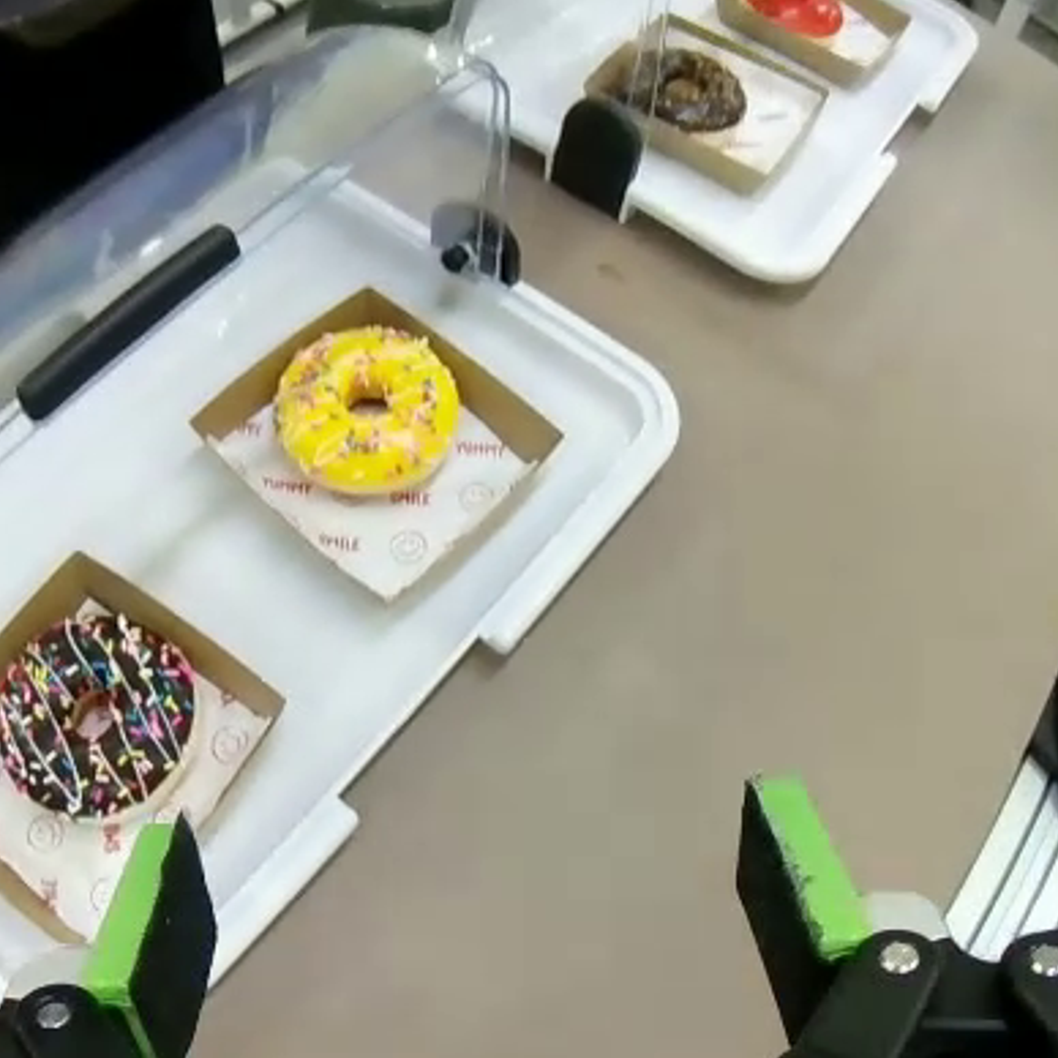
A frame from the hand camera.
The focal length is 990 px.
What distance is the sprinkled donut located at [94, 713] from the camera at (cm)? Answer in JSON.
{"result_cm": 40.2}
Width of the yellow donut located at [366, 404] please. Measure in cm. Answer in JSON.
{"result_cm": 9.1}
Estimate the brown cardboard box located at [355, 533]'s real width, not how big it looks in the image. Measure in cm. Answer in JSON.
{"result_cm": 14.3}
